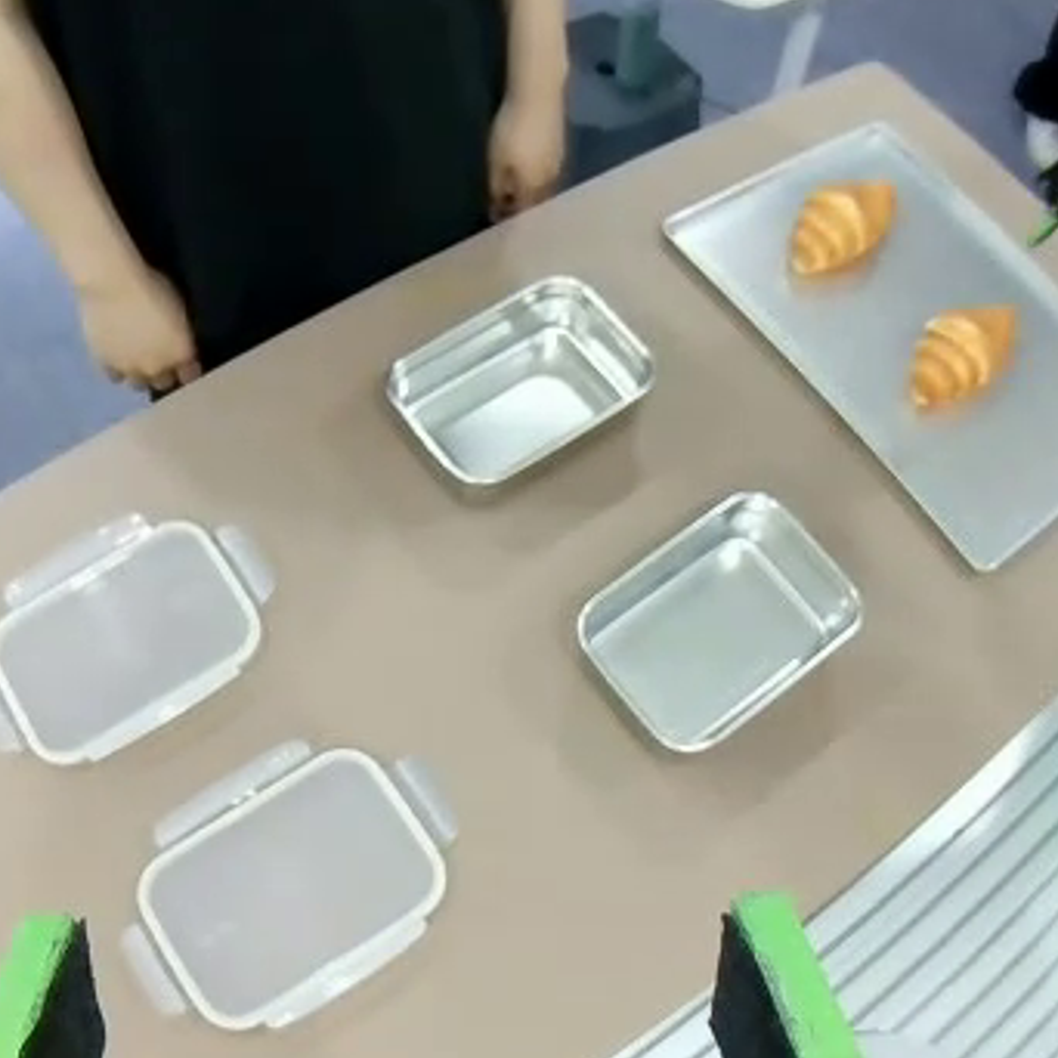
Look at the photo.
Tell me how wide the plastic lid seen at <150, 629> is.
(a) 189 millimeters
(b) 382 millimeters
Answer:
(a) 189 millimeters
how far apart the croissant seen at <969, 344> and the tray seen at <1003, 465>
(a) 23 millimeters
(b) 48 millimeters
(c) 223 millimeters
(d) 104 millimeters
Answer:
(d) 104 millimeters
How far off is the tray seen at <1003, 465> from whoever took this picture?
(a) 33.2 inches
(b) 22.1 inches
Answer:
(a) 33.2 inches
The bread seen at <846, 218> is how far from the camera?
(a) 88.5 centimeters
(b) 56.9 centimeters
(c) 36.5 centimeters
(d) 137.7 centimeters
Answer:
(a) 88.5 centimeters
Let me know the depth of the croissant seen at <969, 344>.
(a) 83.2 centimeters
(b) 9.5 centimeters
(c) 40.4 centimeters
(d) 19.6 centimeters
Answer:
(a) 83.2 centimeters
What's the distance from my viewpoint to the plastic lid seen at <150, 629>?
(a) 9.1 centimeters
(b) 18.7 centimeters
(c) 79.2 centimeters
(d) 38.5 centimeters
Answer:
(c) 79.2 centimeters
